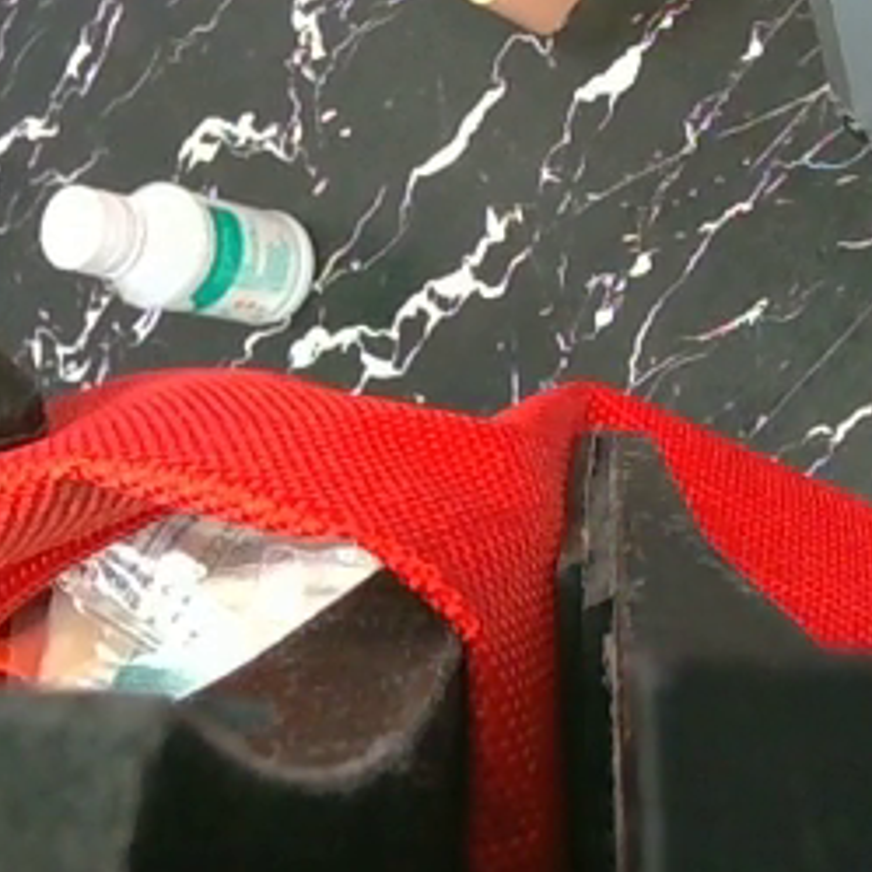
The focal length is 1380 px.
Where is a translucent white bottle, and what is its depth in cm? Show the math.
Position in the image: (173, 250)
Edges: (45, 230), (312, 268)
Size in pixels = sqrt((312 - 45)^2 + (268 - 230)^2) = 270 px
Real size ≈ 10.3 cm
Distance = focal length * real size / size in pixels = 1380 * 10.3 / 270 = 52.6 cm
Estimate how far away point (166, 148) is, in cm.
58.7
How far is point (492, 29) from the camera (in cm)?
51.6
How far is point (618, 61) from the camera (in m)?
0.49
